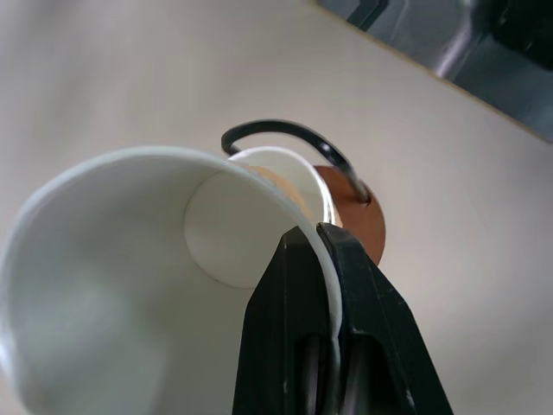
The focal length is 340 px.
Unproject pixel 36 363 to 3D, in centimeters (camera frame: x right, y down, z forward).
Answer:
(-4.9, 3.2, 6.9)

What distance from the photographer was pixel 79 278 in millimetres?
83

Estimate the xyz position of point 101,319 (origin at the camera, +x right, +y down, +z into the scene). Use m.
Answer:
(-0.046, 0.029, 0.088)

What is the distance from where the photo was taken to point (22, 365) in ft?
0.218

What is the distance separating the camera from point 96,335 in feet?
0.278

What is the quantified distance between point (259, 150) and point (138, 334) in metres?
0.113

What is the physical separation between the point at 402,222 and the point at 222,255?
0.530ft

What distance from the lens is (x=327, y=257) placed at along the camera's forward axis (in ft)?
0.225

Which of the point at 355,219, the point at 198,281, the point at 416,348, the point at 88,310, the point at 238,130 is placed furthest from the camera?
the point at 355,219

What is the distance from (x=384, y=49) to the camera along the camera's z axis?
0.262 metres

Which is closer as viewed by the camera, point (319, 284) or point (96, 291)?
point (319, 284)

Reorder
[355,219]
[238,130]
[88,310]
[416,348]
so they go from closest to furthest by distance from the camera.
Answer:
[416,348]
[88,310]
[238,130]
[355,219]

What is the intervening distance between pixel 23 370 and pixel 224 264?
0.077m

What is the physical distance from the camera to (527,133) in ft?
0.756

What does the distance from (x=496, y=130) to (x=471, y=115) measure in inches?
0.77

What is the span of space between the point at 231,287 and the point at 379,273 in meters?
0.083

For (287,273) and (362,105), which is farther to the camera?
(362,105)

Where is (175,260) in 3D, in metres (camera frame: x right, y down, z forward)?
(-0.037, 0.019, 0.126)

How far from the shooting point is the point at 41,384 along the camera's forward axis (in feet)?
0.225

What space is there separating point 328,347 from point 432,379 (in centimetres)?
1.8

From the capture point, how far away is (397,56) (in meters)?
0.259

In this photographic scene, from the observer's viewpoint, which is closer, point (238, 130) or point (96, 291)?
point (96, 291)

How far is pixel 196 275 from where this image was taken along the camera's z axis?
5.22 inches
